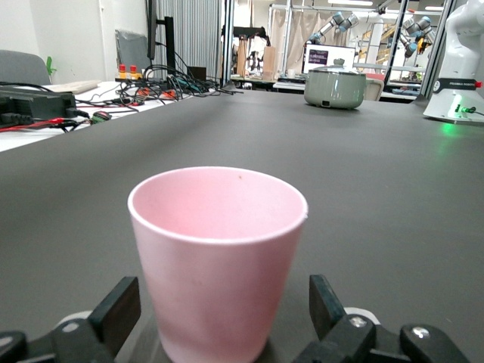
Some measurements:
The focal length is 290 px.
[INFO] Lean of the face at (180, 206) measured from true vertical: 7 degrees
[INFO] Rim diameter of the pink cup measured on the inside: 6.8 cm
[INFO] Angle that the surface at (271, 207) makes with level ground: 79 degrees
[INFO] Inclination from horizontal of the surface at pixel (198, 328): 81 degrees
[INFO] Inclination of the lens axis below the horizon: 21 degrees
